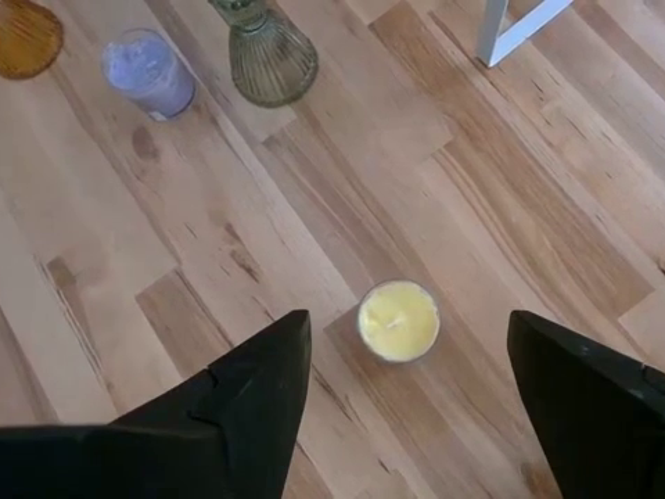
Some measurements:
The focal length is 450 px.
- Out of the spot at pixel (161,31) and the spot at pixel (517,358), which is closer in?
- The spot at pixel (517,358).
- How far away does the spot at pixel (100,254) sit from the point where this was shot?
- 35.5 centimeters.
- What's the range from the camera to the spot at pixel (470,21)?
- 34.3 centimeters.
